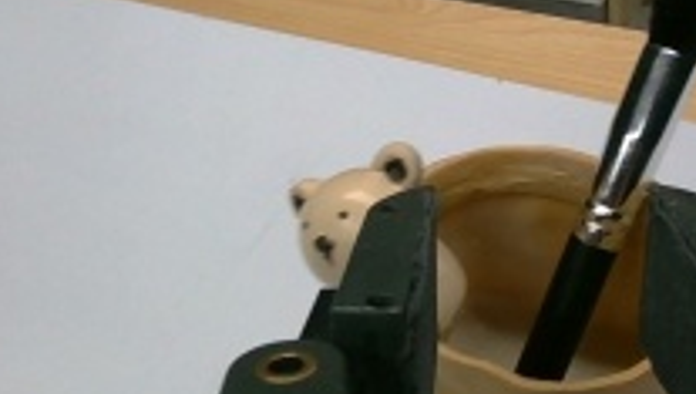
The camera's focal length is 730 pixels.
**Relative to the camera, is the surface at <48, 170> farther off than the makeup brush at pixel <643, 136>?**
yep

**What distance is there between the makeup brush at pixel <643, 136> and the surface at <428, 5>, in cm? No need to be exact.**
about 32 cm

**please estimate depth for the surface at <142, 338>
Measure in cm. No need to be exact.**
about 27 cm

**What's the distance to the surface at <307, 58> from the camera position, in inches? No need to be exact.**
about 15 in

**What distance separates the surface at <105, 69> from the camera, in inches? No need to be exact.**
about 17 in

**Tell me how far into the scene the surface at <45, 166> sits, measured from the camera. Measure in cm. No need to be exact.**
about 37 cm

